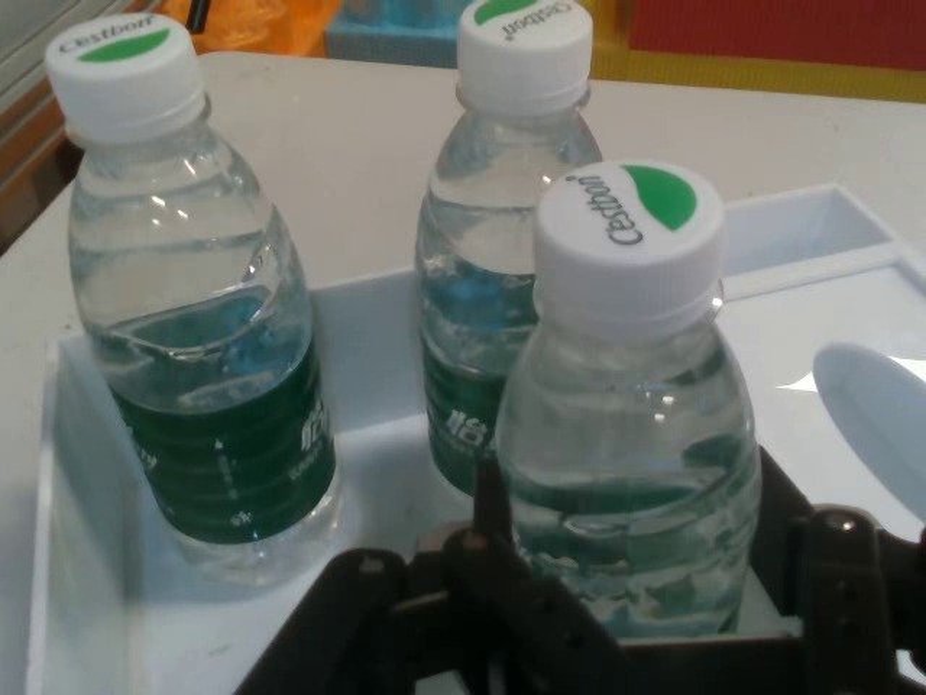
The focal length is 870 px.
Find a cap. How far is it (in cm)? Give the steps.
Location: (123, 71)
Endpoints: (55, 95), (195, 60)
Span in the image = √((195 - 55)² + (95 - 60)²) = 144 px
Real span ≈ 3.1 cm
Depth = focal length · real span / span in the image = 870 · 3.1 / 144 = 18.7 cm
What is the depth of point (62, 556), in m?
0.239
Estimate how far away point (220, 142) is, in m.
0.223
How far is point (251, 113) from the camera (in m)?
0.567
